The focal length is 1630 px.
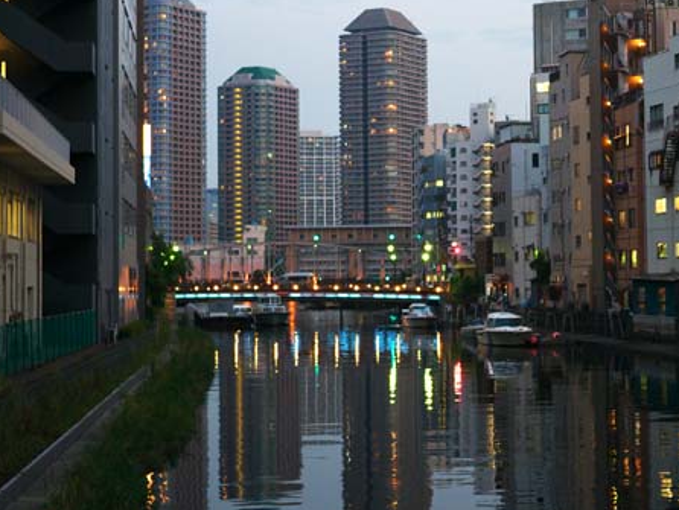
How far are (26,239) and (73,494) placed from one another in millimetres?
44595

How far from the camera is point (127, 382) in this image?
2232 inches

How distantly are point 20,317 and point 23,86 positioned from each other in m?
21.4

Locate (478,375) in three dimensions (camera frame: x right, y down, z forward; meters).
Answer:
(6.78, 5.84, 79.48)

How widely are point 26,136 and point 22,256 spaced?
12766 mm

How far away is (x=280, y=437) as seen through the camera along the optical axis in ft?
156

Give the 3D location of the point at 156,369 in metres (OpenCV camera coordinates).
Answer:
(-7.21, 4.49, 65.35)

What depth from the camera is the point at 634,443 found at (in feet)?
139

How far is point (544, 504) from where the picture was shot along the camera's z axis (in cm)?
3115

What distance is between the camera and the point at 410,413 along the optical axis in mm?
56080

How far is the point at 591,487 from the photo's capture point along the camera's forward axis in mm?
33557

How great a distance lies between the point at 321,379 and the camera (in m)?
79.4

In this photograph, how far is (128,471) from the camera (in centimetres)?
3162

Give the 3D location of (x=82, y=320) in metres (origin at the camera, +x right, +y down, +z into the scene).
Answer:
(-11.07, 2.81, 71.87)

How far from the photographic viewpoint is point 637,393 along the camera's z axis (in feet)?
206
